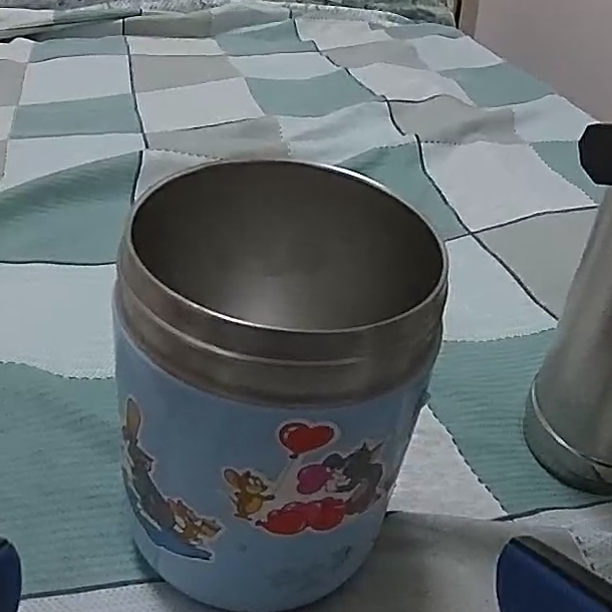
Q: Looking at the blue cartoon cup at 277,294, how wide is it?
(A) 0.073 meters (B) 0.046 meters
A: (A)
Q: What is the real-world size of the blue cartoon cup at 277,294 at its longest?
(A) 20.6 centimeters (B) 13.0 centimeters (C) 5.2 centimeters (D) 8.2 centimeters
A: (B)
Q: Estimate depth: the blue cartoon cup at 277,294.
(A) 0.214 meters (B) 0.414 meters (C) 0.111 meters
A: (A)
